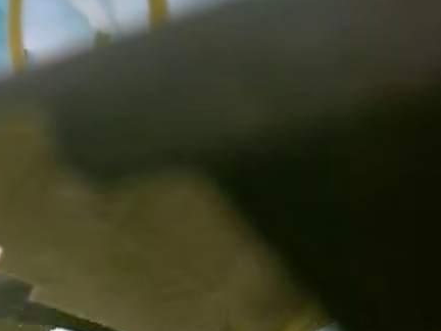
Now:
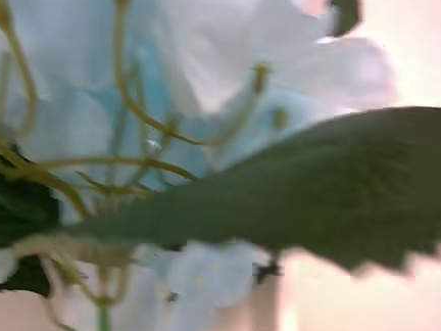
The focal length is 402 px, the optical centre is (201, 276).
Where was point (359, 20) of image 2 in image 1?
out of view
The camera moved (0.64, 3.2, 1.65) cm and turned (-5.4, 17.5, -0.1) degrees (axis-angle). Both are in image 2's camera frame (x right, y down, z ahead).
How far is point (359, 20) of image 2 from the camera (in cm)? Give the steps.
Same point in image 1: out of view, so can't triangulate
Depth by eye: about 31.3 cm
